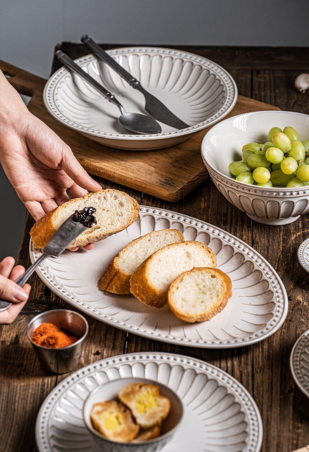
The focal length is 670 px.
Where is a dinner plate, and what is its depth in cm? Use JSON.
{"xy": [163, 325], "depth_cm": 66.8}
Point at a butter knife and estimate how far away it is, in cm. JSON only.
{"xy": [136, 85], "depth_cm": 95.2}
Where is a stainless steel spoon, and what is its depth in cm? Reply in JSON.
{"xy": [125, 117], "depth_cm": 91.2}
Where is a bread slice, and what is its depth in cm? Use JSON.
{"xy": [105, 215], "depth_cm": 75.9}
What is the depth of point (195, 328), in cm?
66.6
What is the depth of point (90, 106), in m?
0.95
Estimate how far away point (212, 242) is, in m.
0.75
